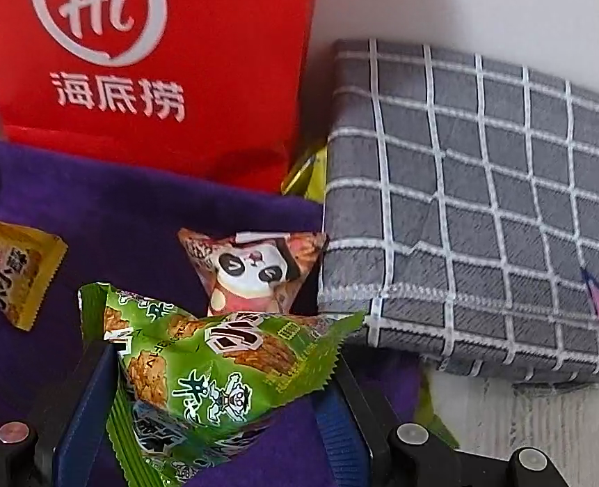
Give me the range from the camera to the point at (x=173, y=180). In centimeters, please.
27 centimeters
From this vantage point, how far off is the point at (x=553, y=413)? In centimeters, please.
25 centimeters
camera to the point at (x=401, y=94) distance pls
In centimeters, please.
29 centimeters
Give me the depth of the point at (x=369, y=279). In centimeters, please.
22 centimeters
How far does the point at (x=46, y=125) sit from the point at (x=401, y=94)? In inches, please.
10 inches
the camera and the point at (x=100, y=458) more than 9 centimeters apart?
yes
